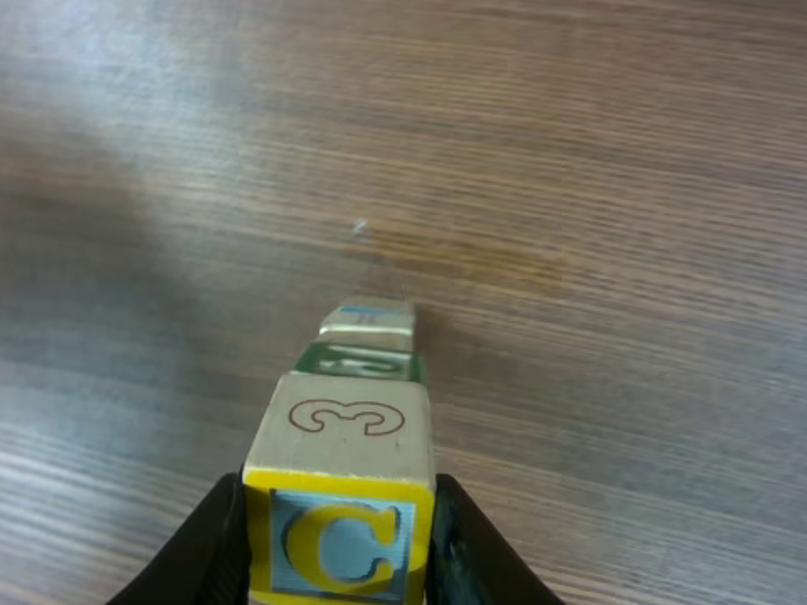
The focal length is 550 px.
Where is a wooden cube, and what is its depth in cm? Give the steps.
Pixel: (340, 469)
Endpoints: (246, 487), (434, 489)
Size in the image = sqrt((434 - 246)^2 + (489 - 487)^2) = 188 px
Physical size ≈ 3.0 cm
Depth = focal length * physical size / size in the image = 550 * 3.0 / 188 = 8.8 cm
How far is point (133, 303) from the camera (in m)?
0.25
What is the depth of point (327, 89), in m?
0.23
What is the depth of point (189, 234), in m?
0.24
